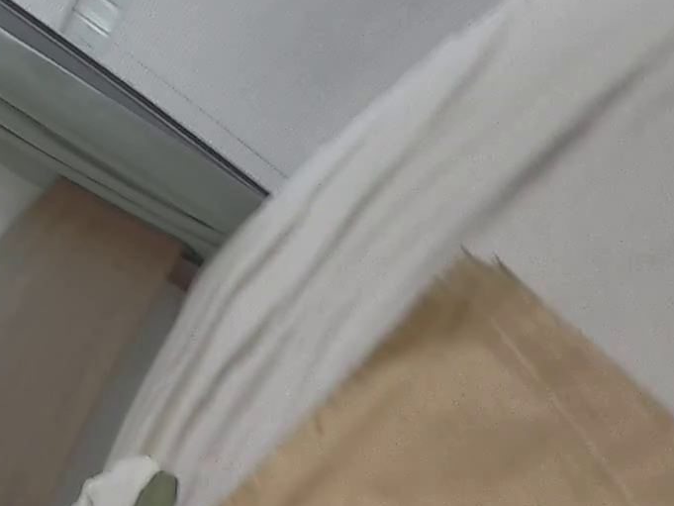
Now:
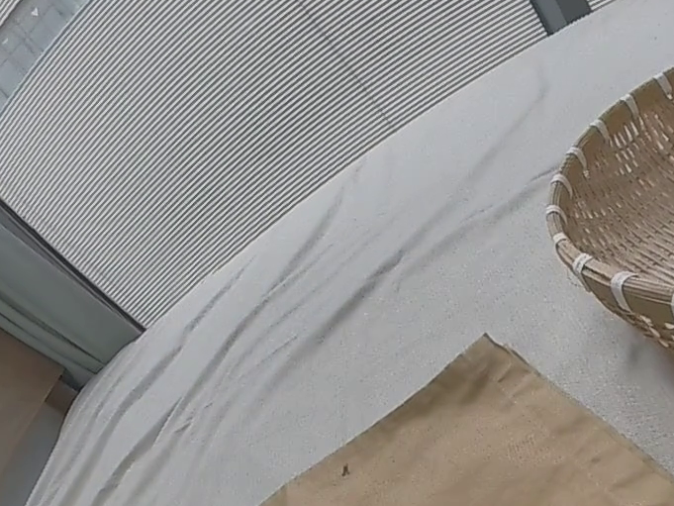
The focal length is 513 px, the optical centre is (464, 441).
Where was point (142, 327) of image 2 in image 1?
[267, 194]
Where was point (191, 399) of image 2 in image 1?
[305, 293]
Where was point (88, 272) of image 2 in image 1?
[208, 139]
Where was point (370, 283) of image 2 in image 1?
[579, 127]
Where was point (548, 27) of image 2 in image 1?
out of view
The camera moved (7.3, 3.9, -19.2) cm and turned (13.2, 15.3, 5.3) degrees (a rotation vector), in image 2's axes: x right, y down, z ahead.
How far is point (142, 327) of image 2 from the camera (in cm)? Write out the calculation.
Match in image 1: (267, 194)
Lens distortion: too large to triangulate
Depth ~ 133.2 cm
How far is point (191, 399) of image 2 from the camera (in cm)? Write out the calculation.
Match in image 1: (305, 293)
Lens distortion: too large to triangulate
Depth ~ 64.5 cm
